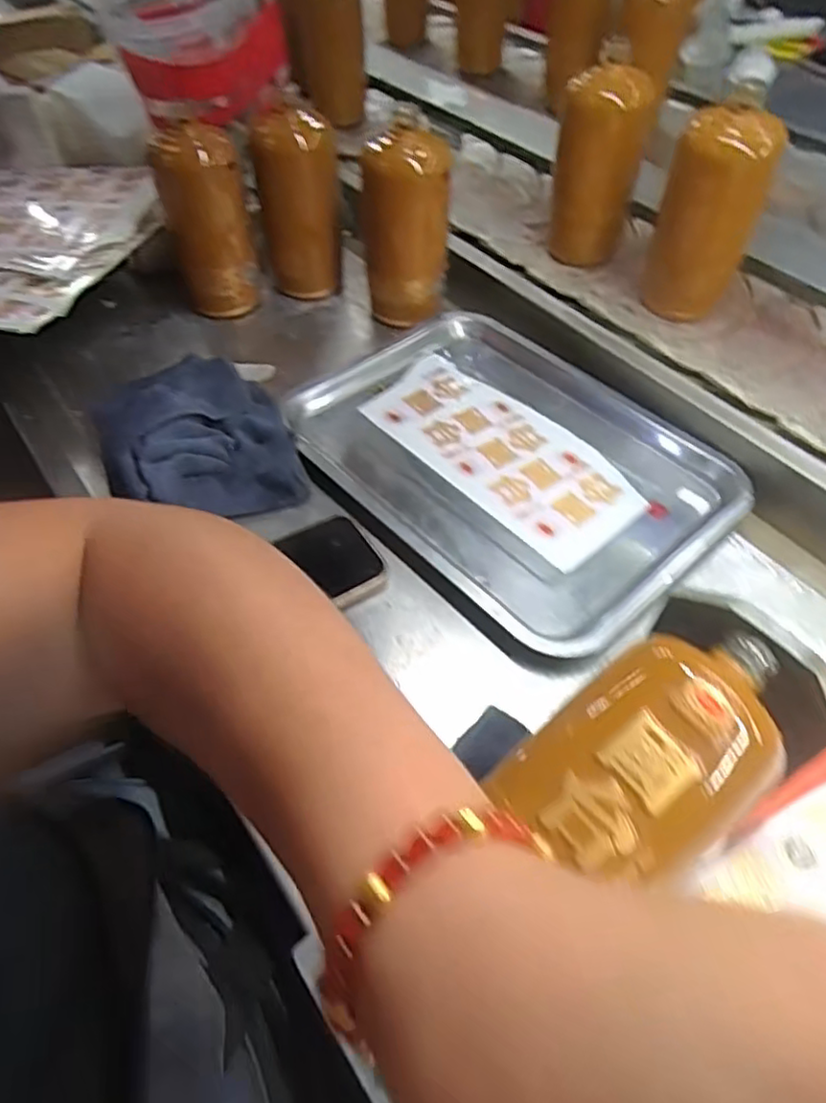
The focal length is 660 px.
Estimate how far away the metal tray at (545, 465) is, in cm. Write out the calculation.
Edges: (361, 360), (667, 594)
True size ≈ 32.9 cm
Size in the image = √((667 - 361)² + (594 - 360)²) = 385 px
Distance = focal length · true size / size in the image = 660 · 32.9 / 385 = 56.4 cm
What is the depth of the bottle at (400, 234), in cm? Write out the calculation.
Edges: (405, 116), (405, 328)
True size ≈ 20.5 cm
Size in the image = 328 - 116 = 212 px
Distance = focal length · true size / size in the image = 660 · 20.5 / 212 = 63.8 cm
